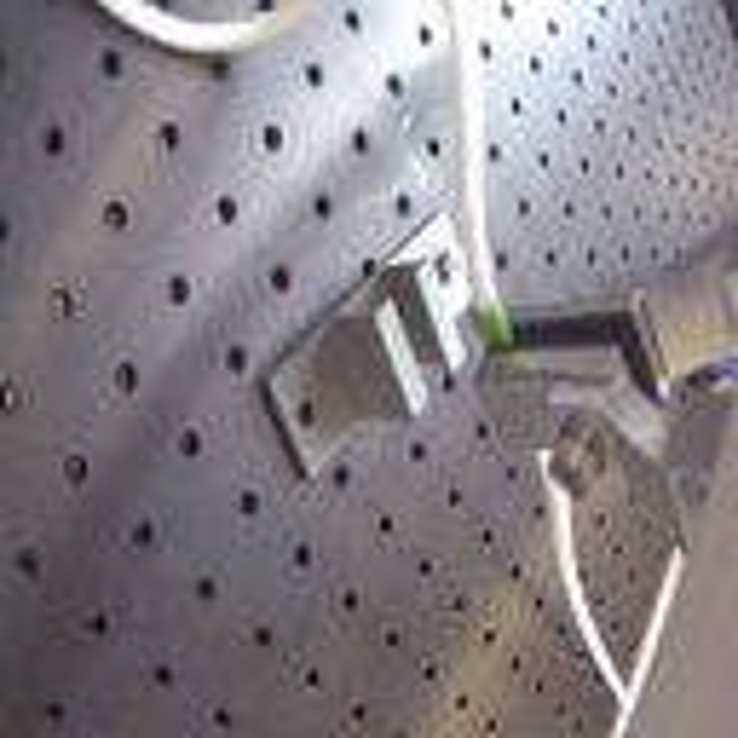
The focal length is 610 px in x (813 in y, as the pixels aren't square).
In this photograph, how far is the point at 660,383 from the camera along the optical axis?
0.374 ft

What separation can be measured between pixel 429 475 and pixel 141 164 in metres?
0.134

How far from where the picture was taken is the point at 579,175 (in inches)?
11.21

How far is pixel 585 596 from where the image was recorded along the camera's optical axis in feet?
0.972

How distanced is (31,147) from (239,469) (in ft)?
0.312

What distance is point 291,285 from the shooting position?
193mm

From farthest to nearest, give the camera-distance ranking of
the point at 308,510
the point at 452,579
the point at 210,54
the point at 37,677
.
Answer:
the point at 452,579
the point at 308,510
the point at 210,54
the point at 37,677

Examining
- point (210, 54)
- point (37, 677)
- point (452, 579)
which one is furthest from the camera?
point (452, 579)

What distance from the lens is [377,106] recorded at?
0.211m

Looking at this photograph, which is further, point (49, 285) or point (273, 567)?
point (273, 567)

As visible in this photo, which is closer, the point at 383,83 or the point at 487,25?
the point at 383,83

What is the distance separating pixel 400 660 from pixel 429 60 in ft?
0.577

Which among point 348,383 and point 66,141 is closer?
point 66,141

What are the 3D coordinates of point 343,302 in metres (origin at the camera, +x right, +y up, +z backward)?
(-0.011, 0.018, -0.204)

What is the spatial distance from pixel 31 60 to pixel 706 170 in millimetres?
412

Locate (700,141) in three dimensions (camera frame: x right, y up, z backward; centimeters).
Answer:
(23.1, 12.4, -37.7)

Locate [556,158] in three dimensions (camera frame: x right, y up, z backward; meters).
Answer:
(0.086, 0.077, -0.273)

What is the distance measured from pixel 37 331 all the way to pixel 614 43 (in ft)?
1.007

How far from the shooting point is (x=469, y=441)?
24.2 cm

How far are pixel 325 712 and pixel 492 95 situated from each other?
7.81 inches

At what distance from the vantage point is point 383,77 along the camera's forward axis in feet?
0.697

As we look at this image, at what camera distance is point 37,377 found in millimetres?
147

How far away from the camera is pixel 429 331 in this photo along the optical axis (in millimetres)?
197
